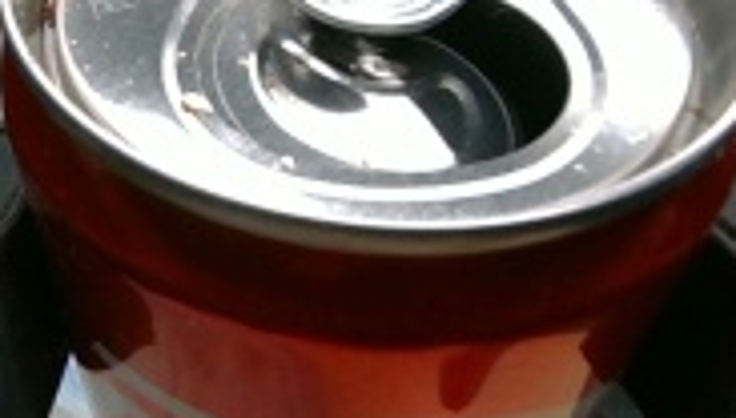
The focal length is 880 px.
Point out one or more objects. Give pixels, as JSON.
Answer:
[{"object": "can", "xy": [372, 219]}]

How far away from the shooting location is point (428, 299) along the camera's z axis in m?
0.064

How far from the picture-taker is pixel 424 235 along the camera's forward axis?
0.197 feet

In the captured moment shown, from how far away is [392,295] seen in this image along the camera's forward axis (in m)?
0.063

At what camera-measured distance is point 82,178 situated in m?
0.065

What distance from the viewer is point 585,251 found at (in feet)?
0.220

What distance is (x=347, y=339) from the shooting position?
0.210 ft

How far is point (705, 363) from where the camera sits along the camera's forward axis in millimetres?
85

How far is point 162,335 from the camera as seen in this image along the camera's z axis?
0.223ft
